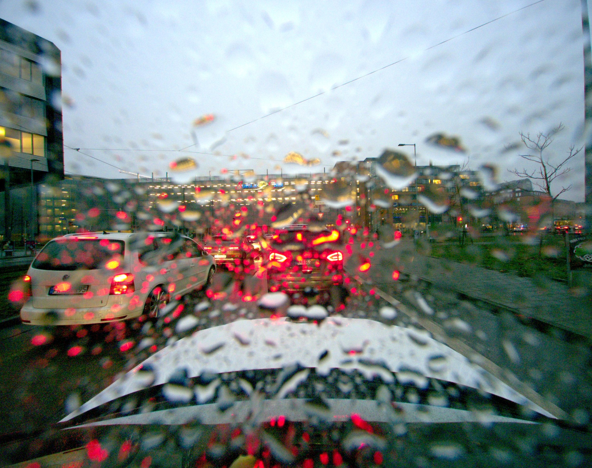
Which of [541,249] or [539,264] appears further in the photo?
[541,249]

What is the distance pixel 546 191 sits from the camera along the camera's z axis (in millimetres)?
8373

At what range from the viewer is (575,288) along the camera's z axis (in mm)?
4984

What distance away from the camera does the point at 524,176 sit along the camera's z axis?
9.10 m

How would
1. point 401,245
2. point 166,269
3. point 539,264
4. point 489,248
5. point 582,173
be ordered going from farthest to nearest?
point 401,245 > point 489,248 > point 539,264 > point 582,173 > point 166,269

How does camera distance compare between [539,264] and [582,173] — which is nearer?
[582,173]

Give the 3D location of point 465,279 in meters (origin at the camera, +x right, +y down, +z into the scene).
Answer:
(4.68, 1.32, 6.27)

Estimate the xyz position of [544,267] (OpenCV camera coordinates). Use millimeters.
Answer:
(7651, 1082, 6939)

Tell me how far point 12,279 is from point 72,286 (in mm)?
8648

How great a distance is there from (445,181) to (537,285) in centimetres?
1197

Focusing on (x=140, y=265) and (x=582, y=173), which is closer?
(x=140, y=265)

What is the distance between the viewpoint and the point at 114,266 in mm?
3442

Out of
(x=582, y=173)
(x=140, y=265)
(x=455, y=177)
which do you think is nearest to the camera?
(x=140, y=265)

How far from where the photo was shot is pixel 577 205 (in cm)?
496

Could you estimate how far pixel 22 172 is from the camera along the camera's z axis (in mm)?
22921

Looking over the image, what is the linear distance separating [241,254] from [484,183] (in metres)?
15.5

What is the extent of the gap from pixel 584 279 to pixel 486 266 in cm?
277

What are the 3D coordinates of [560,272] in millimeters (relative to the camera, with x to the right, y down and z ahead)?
(7341, 1113, 6238)

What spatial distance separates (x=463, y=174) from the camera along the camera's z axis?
14993 millimetres

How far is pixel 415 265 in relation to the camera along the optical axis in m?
9.03

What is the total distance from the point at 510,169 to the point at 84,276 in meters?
14.0

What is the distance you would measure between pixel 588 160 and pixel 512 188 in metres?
4.40

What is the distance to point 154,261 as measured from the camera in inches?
157
